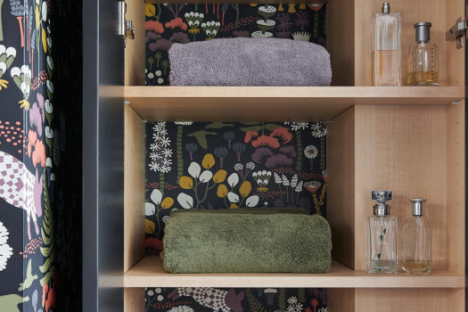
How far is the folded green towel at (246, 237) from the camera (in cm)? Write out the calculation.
Endpoints: (163, 241), (331, 241)
Physical span ≈ 36.2 cm
Span in pixels = 331 − 163 = 168 px
Focal length ≈ 610 px
Depth = focal length × physical span / span in pixels = 610 × 36.2 / 168 = 131.4 cm
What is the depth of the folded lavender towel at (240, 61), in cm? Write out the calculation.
Endpoints: (169, 62), (331, 62)
Physical span ≈ 34.5 cm
Span in pixels = 331 − 169 = 162 px
Depth = focal length × physical span / span in pixels = 610 × 34.5 / 162 = 129.9 cm
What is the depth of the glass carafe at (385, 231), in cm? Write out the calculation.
Endpoints: (383, 190), (382, 273)
Physical span ≈ 17.9 cm
Span in pixels = √((383 − 382)² + (273 − 190)²) = 83 px
Depth = focal length × physical span / span in pixels = 610 × 17.9 / 83 = 131.6 cm
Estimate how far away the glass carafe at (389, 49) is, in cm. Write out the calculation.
Endpoints: (387, 2), (387, 86)
Physical span ≈ 18.2 cm
Span in pixels = 86 − 2 = 84 px
Depth = focal length × physical span / span in pixels = 610 × 18.2 / 84 = 132.2 cm
